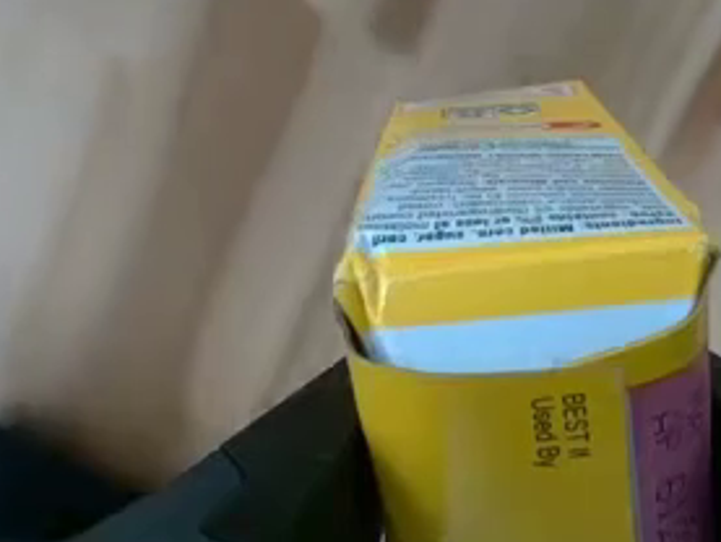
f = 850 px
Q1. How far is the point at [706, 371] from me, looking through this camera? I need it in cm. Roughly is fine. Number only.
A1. 8

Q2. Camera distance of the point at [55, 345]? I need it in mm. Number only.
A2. 358

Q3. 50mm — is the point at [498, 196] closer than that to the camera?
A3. no

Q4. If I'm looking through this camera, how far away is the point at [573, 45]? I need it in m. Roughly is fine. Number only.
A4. 0.27

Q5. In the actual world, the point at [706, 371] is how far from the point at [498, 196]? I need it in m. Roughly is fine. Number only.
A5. 0.03

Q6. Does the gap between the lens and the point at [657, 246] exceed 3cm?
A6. yes

